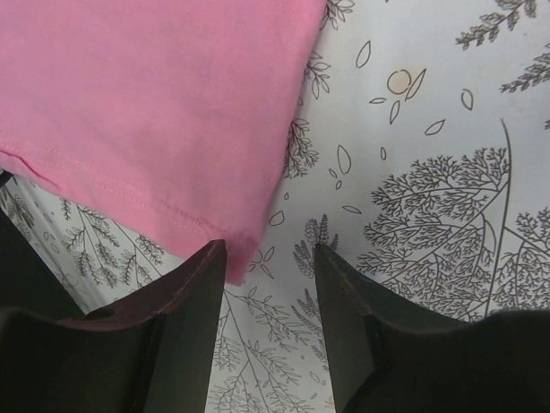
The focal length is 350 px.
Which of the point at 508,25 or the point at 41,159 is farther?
the point at 41,159

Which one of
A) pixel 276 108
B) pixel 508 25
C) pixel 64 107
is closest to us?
pixel 508 25

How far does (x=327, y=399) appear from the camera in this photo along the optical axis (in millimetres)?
202

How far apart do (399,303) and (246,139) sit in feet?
0.26

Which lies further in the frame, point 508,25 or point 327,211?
point 327,211

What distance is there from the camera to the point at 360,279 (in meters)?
0.10

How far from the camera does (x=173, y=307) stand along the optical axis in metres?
0.08

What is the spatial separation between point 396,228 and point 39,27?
0.16 m

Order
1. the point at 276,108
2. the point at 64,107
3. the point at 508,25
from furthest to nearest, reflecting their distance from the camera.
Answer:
the point at 64,107 → the point at 276,108 → the point at 508,25

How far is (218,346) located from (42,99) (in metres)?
0.15

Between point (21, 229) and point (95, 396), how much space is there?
0.20 meters

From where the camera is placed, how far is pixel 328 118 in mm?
123

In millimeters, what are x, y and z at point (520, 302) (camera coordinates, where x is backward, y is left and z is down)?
(-138, -97, 38)

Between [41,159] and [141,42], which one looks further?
[41,159]

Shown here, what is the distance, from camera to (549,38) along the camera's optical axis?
9.6 cm

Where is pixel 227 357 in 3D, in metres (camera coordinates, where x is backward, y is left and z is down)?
(-0.208, 0.028, 0.090)

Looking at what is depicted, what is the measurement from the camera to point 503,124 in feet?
0.36

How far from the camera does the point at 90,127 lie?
5.85 inches

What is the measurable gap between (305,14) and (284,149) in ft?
0.15

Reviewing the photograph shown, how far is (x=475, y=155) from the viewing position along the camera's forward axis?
0.12 metres

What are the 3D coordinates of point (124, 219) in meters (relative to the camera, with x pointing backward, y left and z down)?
(-0.168, 0.073, 0.006)

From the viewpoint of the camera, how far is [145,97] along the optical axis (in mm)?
136
